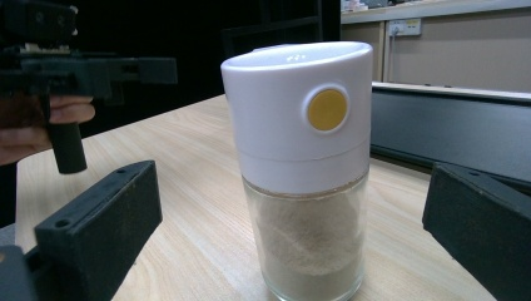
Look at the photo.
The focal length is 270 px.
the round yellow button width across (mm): 12
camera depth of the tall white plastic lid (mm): 85
